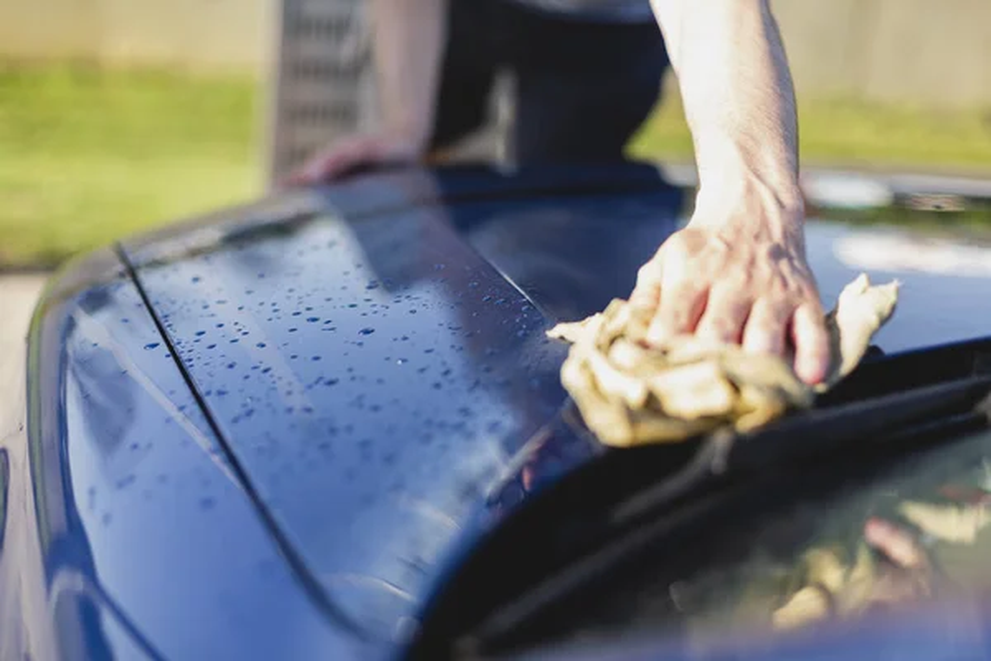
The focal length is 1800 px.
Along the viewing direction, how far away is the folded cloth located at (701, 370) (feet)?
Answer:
3.6 ft.
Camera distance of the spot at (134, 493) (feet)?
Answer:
3.8 ft or so.
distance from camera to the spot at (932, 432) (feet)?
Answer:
Depth: 4.0 ft.
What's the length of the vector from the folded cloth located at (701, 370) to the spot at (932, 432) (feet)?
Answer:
I'd say 0.7 ft.
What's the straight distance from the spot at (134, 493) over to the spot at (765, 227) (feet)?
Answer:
Approximately 1.6 ft.
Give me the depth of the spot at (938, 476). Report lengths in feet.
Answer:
That's 4.0 ft.
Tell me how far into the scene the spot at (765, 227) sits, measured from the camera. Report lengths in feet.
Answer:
4.2 ft.
